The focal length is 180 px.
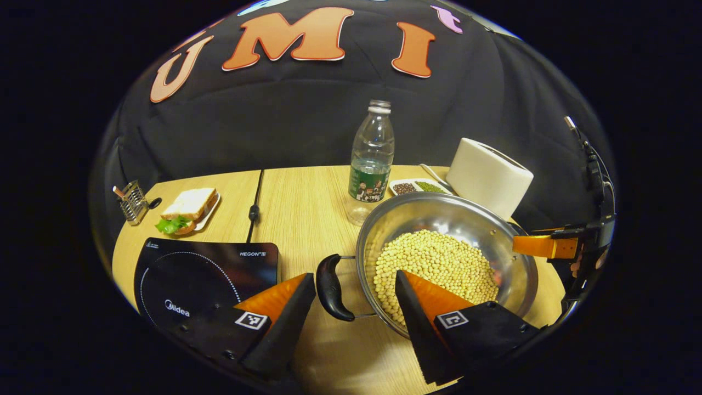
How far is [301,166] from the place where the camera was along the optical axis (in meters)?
0.552

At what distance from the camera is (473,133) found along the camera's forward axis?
1.854ft

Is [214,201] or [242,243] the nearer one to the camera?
[242,243]

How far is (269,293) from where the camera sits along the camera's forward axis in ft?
0.329

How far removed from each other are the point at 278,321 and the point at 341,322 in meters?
0.135

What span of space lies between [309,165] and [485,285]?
58.6 centimetres

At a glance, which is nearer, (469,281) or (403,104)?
(469,281)

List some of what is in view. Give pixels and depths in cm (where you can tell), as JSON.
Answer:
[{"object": "steel pot", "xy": [439, 214], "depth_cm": 28.3}, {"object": "black induction cooktop", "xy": [203, 269]}, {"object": "clear bottle", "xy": [372, 159]}, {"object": "plate", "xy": [204, 220], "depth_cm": 25.1}, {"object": "wire holder", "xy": [131, 203]}]

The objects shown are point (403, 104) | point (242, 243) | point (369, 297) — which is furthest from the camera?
point (403, 104)

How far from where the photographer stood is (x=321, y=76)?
0.371m

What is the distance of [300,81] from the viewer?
14.49 inches

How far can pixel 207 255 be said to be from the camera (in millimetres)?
155

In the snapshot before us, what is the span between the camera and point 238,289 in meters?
0.129

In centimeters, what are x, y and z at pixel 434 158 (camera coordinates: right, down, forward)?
(33.8, -18.5, 62.9)

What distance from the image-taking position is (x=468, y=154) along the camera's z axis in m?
0.356

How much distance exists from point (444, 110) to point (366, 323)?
69.6cm

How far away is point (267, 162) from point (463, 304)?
1.942 feet

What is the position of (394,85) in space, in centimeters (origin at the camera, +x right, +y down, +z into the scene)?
(13.1, -38.0, 40.6)
